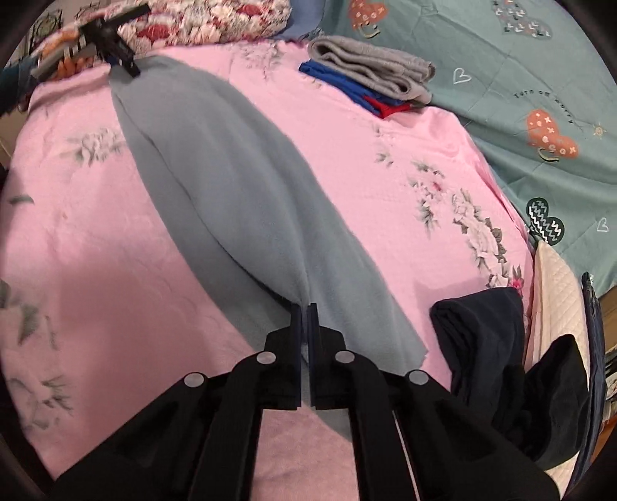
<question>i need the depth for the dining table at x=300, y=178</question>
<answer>There isn't a dining table in this view.</answer>
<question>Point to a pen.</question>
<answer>I can't tell, because I don't see any pen.</answer>
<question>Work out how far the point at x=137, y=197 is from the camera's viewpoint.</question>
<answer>15 cm from the camera.</answer>
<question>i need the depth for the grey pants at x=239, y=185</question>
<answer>18 cm.</answer>
